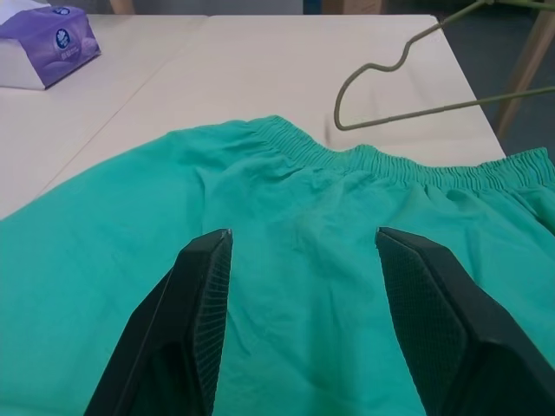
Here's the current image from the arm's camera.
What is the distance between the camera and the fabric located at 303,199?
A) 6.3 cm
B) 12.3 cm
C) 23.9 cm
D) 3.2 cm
C
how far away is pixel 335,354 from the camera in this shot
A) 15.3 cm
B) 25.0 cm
A
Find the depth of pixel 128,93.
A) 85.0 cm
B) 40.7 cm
B
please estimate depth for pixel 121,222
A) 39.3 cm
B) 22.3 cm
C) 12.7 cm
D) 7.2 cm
B
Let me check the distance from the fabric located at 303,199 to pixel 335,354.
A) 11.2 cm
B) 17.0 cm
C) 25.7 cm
A
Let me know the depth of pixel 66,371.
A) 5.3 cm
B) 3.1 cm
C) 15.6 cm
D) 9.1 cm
C
